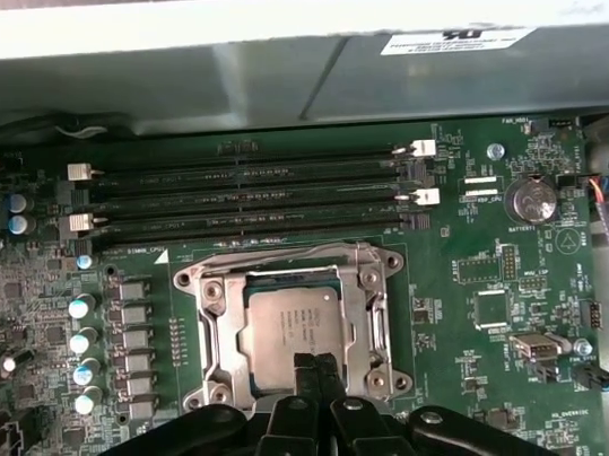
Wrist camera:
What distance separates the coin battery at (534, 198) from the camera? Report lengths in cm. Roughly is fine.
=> About 20 centimetres.
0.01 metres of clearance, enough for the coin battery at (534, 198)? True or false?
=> false
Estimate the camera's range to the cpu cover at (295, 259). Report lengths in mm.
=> 199 millimetres or so.
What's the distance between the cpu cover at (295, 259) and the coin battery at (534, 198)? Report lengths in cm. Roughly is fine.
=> 11 centimetres or so.
